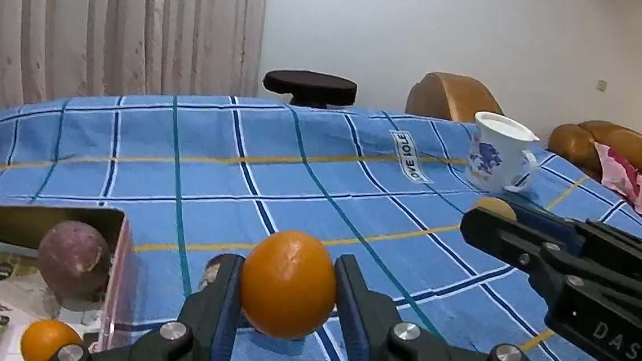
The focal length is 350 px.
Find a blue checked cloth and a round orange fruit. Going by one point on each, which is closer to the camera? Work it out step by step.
Blue checked cloth: pixel (311, 176), depth ~ 40.9 cm
Round orange fruit: pixel (288, 284), depth ~ 10.4 cm
Depths: 10.4 < 40.9
Closer to the camera: round orange fruit
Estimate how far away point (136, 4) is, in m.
1.216
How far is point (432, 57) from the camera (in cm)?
231.2
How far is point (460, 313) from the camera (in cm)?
22.4
